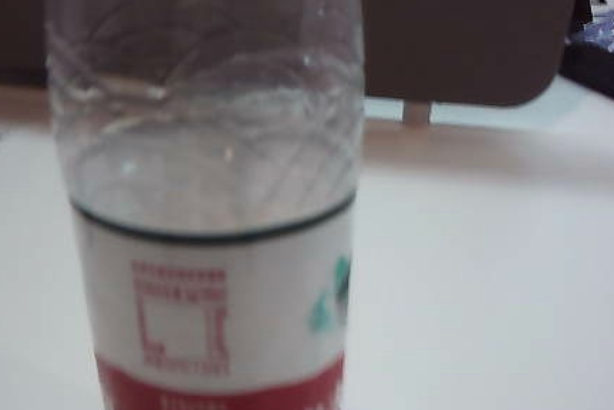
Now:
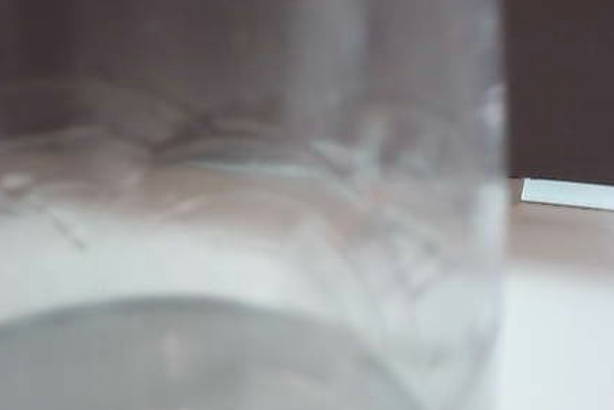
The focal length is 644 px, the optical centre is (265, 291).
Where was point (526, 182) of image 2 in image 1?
[434, 106]
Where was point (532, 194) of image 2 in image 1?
[440, 117]
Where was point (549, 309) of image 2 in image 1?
[446, 200]
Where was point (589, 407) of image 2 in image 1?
[470, 261]
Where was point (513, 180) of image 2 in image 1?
[419, 100]
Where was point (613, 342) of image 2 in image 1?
[491, 220]
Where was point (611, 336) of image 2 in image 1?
[491, 216]
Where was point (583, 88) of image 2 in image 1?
[476, 26]
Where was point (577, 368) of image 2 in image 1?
[464, 237]
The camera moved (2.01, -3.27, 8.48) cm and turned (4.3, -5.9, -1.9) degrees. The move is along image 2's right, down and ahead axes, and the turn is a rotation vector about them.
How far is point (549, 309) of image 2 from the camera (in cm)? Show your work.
Same point in image 1: (446, 200)
Lens distortion: small
Without the rotation = (446, 200) rotated by (-4.3, 5.9, 1.9) degrees = (521, 254)
Parallax in y = 254 - 309 = -55 px
Pixels from centre = 254 - 291 = -37 px
Depth = (focal length · move down - pixels from centre · move ahead) / parallax = (644 · (-3.27) - (-37) · 8.48) / (-55) = (-2105.88 - (-313.76)) / (-55) = -1792.12 / (-55) = 32.6 cm
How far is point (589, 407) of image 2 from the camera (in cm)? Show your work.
Same point in image 1: (470, 261)
Lens distortion: small
Without the rotation = (470, 261) rotated by (-4.3, 5.9, 1.9) degrees = (546, 317)
Parallax in y = 317 - 407 = -90 px
Pixels from centre = 317 - 291 = 26 px
Depth = (focal length · move down - pixels from centre · move ahead) / parallax = (644 · (-3.27) - 26 · 8.48) / (-90) = (-2105.88 - 220.48) / (-90) = -2326.36 / (-90) = 25.8 cm
